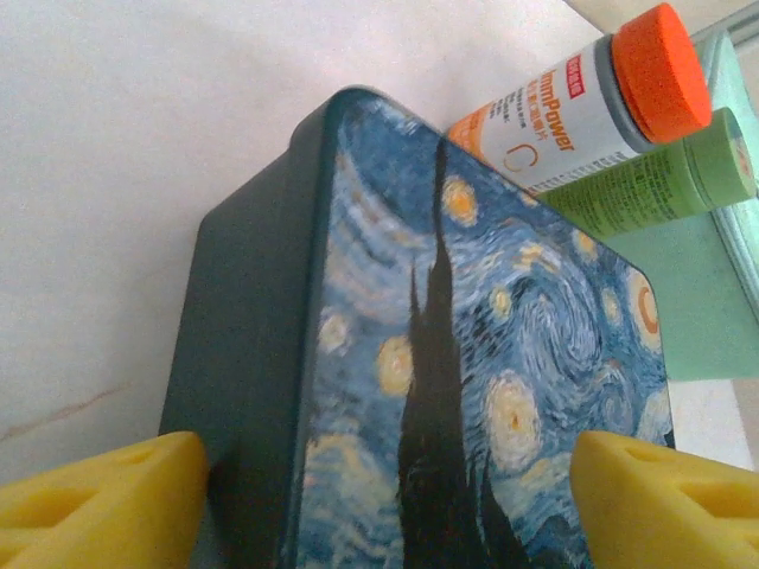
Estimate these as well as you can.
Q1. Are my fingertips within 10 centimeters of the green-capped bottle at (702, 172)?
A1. No.

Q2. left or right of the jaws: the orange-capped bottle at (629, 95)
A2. right

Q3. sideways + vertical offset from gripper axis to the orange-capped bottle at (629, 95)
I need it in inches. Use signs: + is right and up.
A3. 3.6, 2.3

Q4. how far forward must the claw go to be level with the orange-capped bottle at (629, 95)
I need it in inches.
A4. 4.9

